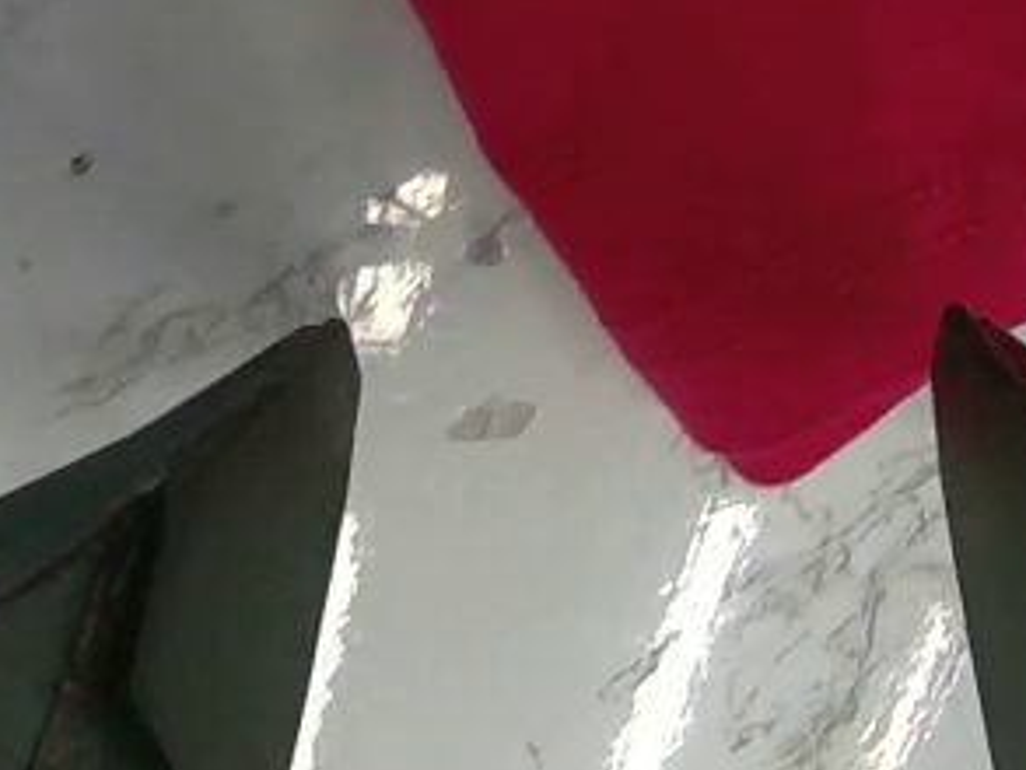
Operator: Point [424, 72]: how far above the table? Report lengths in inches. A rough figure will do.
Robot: 0 in
